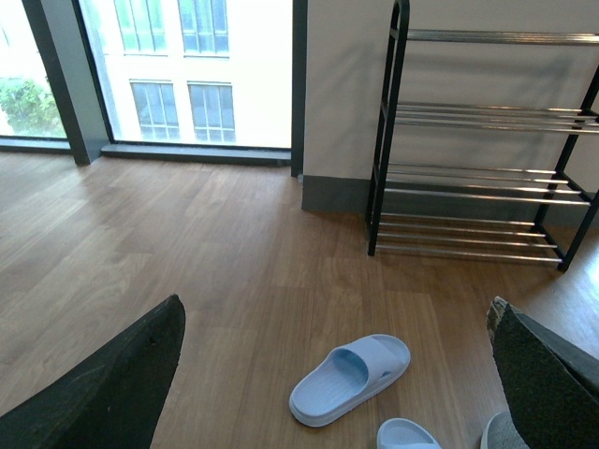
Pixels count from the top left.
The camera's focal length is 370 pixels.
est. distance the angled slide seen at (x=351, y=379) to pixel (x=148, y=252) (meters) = 0.63
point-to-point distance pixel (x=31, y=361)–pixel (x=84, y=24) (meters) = 1.27
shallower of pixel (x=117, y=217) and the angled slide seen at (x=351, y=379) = angled slide seen at (x=351, y=379)
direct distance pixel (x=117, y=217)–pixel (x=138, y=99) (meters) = 0.68
